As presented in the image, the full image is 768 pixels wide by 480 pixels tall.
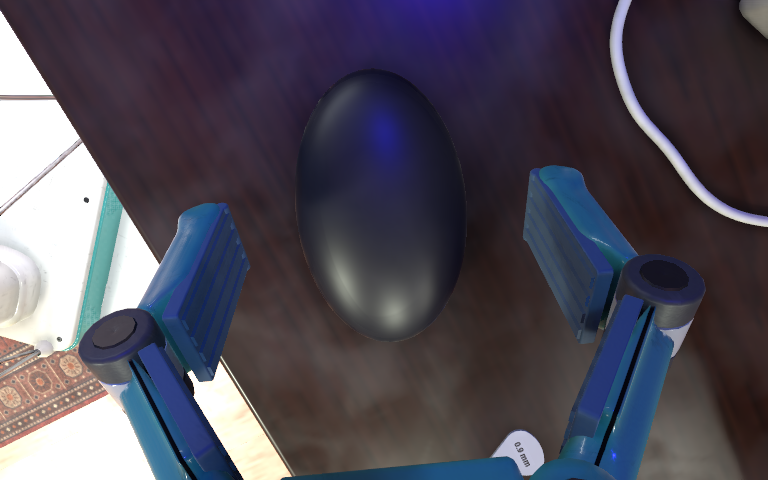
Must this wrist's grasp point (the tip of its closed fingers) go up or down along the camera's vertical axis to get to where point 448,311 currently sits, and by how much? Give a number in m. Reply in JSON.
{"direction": "down", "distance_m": 0.034}

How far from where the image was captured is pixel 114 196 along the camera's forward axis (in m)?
0.727

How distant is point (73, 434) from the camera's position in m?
1.023

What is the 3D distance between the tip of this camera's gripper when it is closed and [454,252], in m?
0.037

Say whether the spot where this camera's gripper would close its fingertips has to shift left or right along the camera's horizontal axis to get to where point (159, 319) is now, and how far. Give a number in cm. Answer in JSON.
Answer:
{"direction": "left", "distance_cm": 5.0}

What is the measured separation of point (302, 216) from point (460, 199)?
55 millimetres

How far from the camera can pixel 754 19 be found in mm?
164

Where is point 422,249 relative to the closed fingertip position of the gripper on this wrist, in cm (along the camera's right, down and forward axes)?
(1.3, 0.7, 1.9)

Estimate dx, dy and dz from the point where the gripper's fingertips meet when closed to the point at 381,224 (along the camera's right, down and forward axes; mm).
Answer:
(0, -1, 16)

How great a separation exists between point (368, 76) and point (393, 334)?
0.296ft

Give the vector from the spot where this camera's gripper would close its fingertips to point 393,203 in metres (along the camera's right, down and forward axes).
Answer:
(0.004, -0.008, 0.015)

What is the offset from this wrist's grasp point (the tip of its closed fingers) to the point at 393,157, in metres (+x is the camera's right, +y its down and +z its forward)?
(0.004, -0.023, 0.013)

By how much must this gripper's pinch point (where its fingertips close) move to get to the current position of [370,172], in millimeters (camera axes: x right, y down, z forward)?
(-4, -18, 13)

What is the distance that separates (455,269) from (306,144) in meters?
0.067

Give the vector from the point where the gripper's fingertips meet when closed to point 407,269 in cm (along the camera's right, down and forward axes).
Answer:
(0.8, 1.4, 2.0)

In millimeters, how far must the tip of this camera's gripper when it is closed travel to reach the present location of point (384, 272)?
25

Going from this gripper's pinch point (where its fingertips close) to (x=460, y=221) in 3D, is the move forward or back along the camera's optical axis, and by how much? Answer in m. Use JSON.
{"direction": "forward", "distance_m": 0.025}

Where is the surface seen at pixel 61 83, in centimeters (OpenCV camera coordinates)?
(-12.3, -6.0, 17.7)

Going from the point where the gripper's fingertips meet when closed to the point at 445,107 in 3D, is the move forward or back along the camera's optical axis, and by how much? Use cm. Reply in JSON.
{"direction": "forward", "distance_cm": 4.1}

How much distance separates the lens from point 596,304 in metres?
0.103
